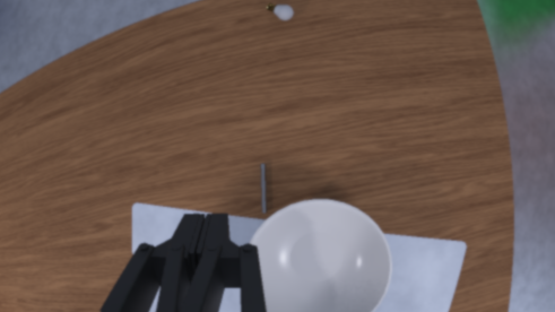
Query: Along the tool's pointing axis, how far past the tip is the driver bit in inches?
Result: About 9.9 inches, forward only.
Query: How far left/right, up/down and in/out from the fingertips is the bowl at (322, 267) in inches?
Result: 4.5 inches to the right, 8.3 inches down and 8.0 inches forward, gripper frame.
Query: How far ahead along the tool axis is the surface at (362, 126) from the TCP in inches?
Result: 10.7 inches along the approach axis.
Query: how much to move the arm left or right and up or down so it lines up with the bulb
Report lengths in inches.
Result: 2.1 inches to the right and 5.1 inches up to line up with the bulb.
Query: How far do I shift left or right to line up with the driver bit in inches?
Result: From here, 1.2 inches to the right.
